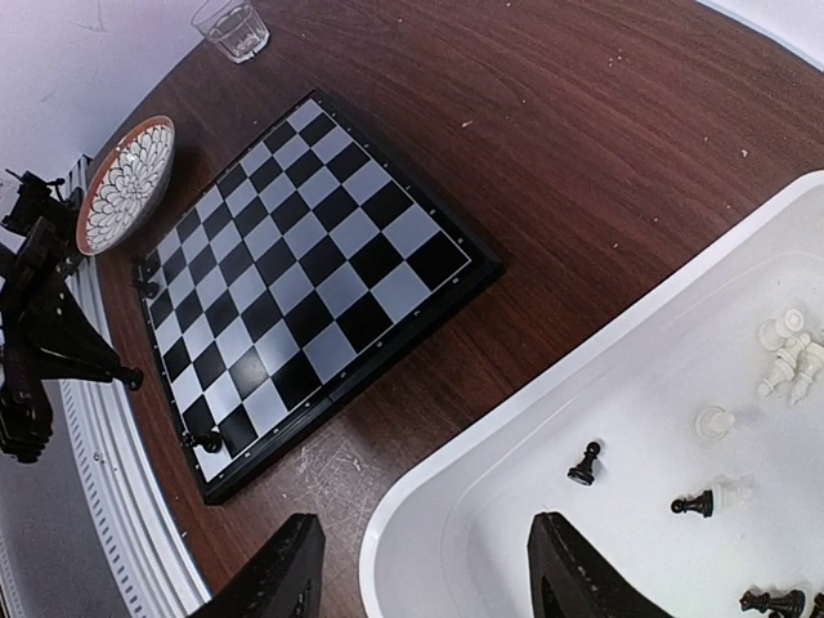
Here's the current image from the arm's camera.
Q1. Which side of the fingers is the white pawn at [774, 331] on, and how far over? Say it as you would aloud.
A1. Right by twenty-one centimetres

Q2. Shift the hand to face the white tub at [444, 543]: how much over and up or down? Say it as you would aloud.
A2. Right by one centimetre, down by twelve centimetres

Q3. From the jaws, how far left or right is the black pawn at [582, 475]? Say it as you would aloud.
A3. Right by nine centimetres

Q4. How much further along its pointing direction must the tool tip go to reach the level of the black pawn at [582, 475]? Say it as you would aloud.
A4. Ten centimetres

